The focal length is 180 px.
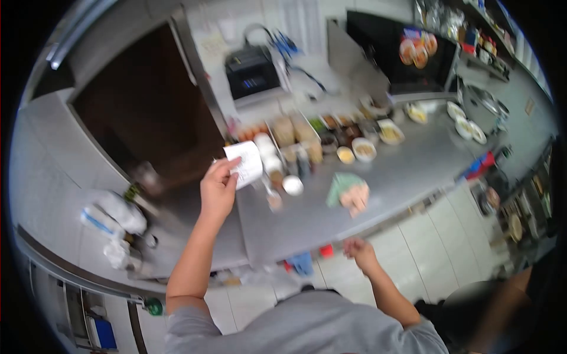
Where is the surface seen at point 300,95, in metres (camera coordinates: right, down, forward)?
(0.070, -0.408, 0.793)

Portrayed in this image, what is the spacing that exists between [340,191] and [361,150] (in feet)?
0.801

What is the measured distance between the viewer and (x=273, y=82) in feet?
1.606

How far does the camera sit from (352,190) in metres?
0.693

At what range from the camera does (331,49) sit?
610mm

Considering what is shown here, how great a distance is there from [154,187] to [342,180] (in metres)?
1.032

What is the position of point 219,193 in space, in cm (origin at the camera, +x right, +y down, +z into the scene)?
(-12.0, 2.3, 31.3)

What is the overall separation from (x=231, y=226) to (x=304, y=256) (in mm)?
313

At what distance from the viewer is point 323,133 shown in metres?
0.816

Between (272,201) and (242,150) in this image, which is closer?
(242,150)

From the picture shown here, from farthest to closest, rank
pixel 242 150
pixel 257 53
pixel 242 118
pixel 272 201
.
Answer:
pixel 242 118 → pixel 272 201 → pixel 257 53 → pixel 242 150

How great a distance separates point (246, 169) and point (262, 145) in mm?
477

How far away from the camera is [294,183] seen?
2.452 ft

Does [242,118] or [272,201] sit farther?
[242,118]

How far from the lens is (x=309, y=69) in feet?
2.318

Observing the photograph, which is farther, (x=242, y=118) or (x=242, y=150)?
(x=242, y=118)

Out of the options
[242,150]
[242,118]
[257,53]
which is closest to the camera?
[242,150]

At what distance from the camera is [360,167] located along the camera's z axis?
2.627 ft

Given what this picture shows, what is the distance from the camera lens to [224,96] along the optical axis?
68.3 centimetres

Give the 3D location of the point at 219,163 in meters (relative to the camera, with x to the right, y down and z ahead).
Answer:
(-0.129, -0.034, 0.331)

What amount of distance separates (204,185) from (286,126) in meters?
0.472

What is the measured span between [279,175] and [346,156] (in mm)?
326

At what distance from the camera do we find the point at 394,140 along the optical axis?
818 mm
